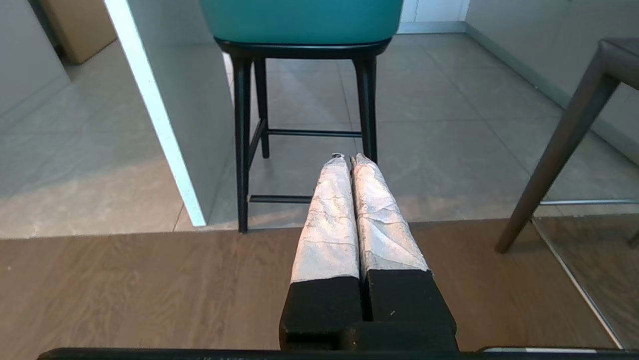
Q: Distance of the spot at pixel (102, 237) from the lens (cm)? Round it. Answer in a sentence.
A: The camera is 95 cm from the spot at pixel (102, 237).
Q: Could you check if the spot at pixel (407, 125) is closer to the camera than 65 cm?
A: No
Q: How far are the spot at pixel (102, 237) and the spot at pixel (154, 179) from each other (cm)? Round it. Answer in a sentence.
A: That's roughly 27 cm.
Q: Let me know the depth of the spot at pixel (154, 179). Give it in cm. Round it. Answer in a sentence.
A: That's 115 cm.
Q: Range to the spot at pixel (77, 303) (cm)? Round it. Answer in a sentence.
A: The depth is 79 cm.
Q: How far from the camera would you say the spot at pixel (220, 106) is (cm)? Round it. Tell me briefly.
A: 115 cm from the camera.
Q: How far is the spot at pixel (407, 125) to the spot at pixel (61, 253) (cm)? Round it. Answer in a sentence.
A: I get 131 cm.
